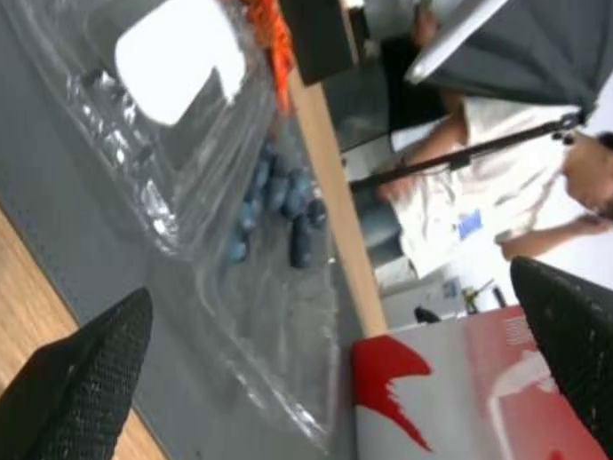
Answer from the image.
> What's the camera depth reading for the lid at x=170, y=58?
approximately 252 mm
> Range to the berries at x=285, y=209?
approximately 354 mm
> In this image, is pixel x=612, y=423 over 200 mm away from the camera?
no
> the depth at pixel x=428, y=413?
approximately 460 mm
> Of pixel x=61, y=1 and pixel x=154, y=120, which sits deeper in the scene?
pixel x=154, y=120
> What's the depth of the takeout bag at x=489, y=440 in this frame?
approximately 418 mm
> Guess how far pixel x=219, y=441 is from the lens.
approximately 222 mm
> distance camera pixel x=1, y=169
approximately 135 mm
